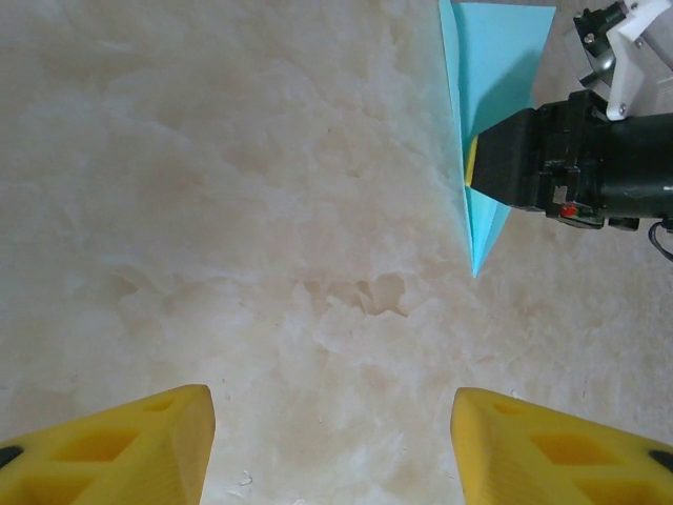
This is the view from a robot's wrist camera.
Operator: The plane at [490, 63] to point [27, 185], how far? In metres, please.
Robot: 0.303
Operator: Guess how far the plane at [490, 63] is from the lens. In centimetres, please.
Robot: 30.6
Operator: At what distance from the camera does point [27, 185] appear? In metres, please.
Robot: 0.161
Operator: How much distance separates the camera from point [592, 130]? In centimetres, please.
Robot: 22.4
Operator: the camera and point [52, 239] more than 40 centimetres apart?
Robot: no
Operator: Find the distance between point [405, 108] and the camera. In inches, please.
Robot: 11.4
